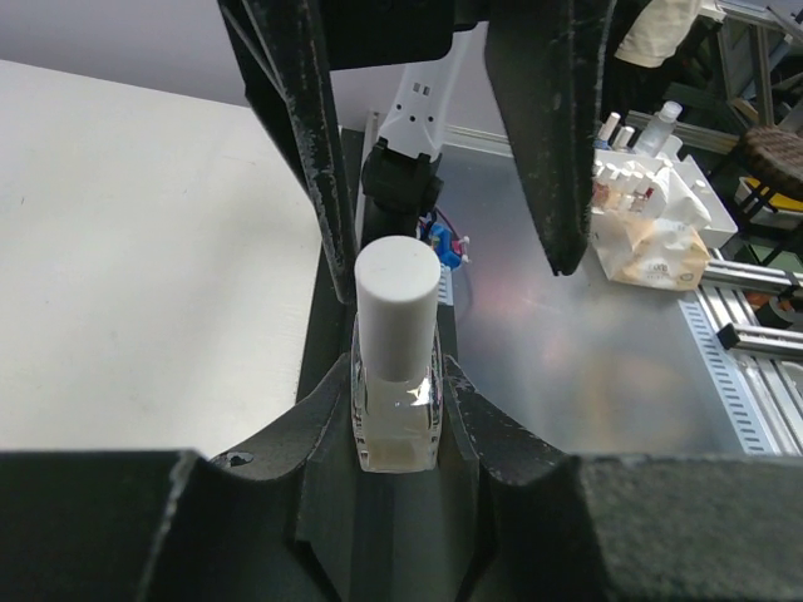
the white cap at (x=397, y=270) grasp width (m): 0.016
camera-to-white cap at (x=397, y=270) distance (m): 0.098
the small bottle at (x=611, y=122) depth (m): 0.820
